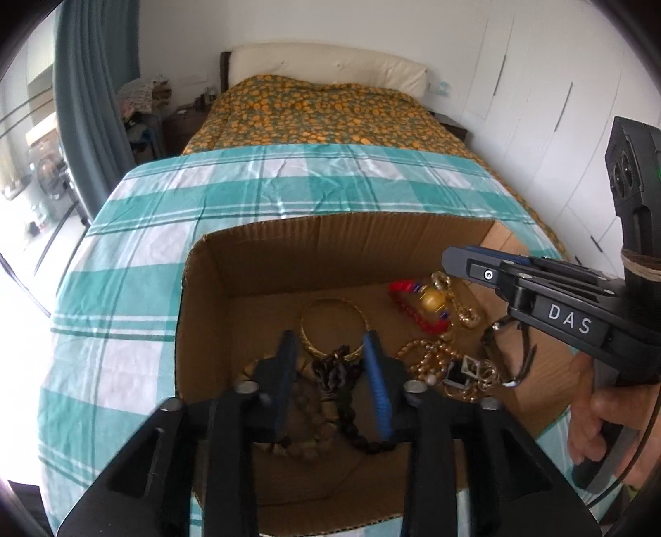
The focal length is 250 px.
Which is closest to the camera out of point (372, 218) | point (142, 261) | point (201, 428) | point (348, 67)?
point (201, 428)

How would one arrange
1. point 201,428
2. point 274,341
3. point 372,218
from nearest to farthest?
1. point 201,428
2. point 372,218
3. point 274,341

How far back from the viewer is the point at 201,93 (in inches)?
62.12

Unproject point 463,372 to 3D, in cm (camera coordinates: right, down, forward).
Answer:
(12.2, 8.9, 19.4)

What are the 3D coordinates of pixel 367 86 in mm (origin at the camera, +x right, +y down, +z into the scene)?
(313, -1512, 1635)

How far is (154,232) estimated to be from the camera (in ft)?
0.953

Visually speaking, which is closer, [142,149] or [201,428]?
[201,428]

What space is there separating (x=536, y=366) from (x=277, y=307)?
26.8 centimetres

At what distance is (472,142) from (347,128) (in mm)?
1633

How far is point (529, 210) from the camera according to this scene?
100.2 centimetres

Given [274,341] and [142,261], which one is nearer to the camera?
[274,341]

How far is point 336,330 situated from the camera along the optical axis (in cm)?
23.0

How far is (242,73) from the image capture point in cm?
142.4

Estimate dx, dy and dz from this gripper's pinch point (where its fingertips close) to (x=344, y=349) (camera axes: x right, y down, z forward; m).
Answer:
(0.014, 0.031, 0.084)

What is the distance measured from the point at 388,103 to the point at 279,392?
2.108 meters

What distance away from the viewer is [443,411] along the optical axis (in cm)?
6.3

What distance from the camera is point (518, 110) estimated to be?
1.372 meters

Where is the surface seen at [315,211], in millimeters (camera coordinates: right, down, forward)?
(-18, -85, 341)

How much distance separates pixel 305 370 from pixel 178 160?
488 millimetres

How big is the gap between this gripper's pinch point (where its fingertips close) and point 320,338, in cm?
9.5

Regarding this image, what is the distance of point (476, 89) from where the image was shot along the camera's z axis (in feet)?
5.703

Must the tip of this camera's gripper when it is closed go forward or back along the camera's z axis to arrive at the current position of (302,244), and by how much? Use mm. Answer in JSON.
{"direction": "forward", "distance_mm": 67}

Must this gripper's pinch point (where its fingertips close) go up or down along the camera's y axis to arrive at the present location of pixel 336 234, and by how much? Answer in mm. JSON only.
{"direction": "up", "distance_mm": 65}

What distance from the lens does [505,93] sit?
56.29 inches

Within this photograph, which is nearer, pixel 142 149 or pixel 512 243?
pixel 512 243

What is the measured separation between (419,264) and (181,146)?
7.350 ft

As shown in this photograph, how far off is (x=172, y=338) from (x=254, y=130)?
136.5 centimetres
